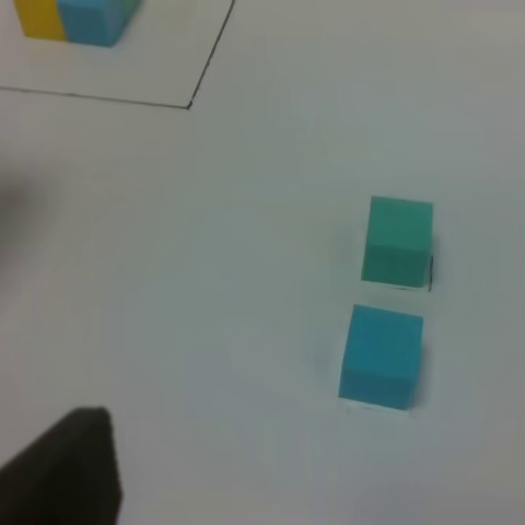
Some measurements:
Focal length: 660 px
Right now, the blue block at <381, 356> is 24.3 cm from the gripper tips.
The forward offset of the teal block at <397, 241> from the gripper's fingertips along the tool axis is 28.1 cm.
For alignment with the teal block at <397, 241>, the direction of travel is right.
